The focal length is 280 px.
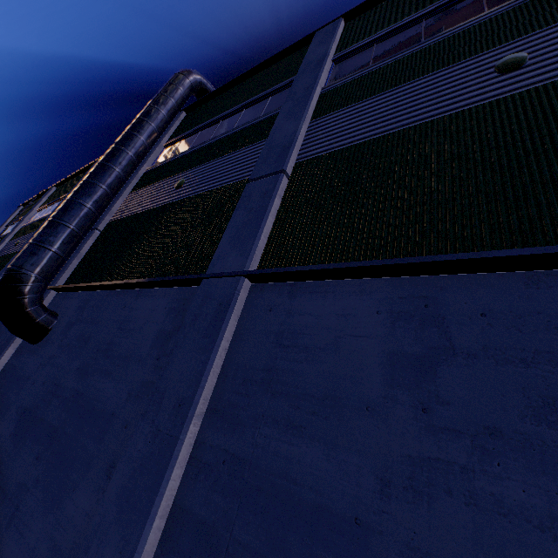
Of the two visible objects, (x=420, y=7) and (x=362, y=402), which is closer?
(x=362, y=402)

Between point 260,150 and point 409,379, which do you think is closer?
point 409,379

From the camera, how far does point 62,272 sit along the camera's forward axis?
914 cm

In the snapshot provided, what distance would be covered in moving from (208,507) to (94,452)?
7.99 ft

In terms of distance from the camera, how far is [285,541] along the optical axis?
2473mm

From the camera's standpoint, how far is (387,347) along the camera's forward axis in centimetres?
294

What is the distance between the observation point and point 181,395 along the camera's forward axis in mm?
3715

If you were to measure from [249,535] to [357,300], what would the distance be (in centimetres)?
261

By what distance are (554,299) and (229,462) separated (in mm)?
3575

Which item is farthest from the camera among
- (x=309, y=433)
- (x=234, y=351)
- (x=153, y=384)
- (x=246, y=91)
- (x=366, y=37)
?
(x=246, y=91)

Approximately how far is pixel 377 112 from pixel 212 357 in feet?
17.8

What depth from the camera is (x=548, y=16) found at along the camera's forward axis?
447 centimetres

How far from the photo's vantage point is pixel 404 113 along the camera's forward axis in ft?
16.3

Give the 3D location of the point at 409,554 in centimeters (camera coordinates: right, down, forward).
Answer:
(96, 203, 206)

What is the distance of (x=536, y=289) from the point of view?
101 inches

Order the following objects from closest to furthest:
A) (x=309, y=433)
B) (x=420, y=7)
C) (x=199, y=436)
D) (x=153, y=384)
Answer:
(x=309, y=433) < (x=199, y=436) < (x=153, y=384) < (x=420, y=7)

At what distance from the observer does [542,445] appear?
6.64 feet

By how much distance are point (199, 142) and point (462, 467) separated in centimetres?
1154

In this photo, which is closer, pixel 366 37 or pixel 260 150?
pixel 260 150

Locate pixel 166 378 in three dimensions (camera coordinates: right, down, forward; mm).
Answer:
(-1631, 1442, 4031)

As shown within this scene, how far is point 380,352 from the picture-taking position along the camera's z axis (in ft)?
9.66

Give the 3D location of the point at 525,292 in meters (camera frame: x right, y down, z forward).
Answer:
(2.29, 0.13, 2.59)

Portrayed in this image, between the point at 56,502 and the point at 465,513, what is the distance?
5.29 metres
